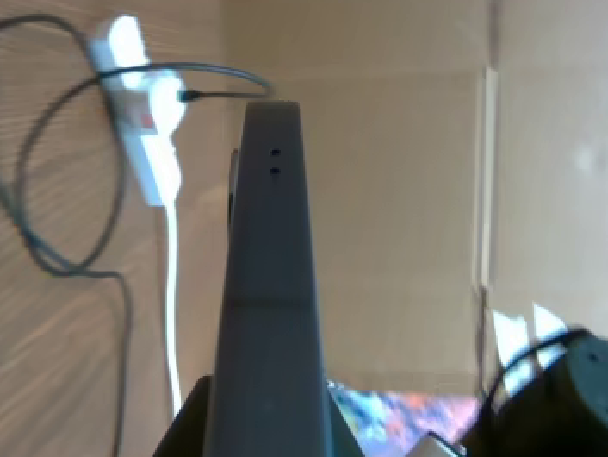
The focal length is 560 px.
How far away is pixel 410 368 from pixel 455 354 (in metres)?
0.084

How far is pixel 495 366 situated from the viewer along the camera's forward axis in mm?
1069

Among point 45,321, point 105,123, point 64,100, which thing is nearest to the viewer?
point 45,321

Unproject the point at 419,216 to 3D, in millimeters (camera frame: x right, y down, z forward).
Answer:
(195, -22, 1000)

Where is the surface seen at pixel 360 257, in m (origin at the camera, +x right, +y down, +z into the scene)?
(0.098, 0.052, 1.031)

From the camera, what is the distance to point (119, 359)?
0.537 m

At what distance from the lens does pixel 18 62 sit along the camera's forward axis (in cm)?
37.1

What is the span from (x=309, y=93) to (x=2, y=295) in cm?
69.6

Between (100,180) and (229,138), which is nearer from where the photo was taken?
(100,180)

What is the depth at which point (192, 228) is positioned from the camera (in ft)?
2.510

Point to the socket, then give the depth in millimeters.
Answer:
(135, 99), 502 millimeters

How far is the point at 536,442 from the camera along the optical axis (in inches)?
10.69

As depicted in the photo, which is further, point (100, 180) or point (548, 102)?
point (548, 102)

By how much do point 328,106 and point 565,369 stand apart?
749 millimetres

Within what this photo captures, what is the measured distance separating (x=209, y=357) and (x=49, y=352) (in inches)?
17.72

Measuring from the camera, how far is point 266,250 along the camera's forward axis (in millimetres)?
92

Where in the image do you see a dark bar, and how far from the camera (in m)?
(271, 307), 0.083 m

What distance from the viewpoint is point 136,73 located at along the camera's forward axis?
506mm

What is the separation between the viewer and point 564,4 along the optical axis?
89.0 cm
